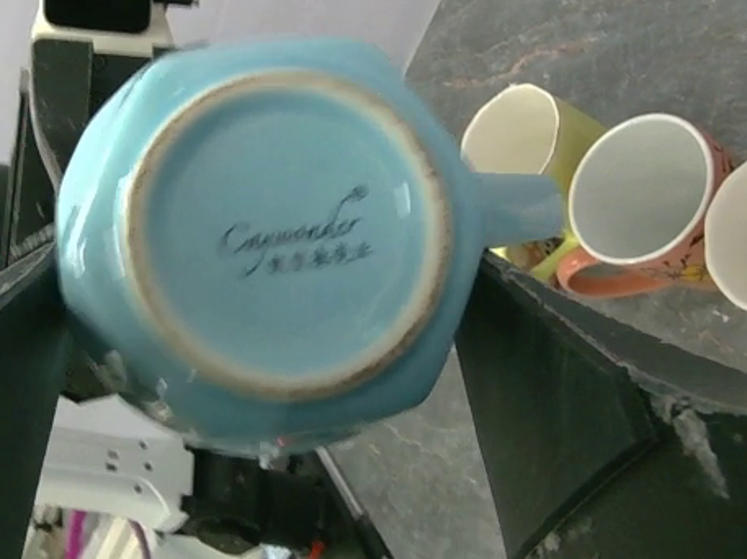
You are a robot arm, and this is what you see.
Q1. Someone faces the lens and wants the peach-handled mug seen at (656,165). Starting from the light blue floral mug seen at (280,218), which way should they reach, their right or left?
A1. left

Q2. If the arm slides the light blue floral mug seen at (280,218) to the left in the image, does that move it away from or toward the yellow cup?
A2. away from

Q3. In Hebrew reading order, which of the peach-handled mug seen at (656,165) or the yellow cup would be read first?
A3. the peach-handled mug

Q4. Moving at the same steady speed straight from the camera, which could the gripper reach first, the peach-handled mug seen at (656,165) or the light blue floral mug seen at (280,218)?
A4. the light blue floral mug

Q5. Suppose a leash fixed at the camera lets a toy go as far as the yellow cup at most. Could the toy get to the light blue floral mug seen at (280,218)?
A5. yes

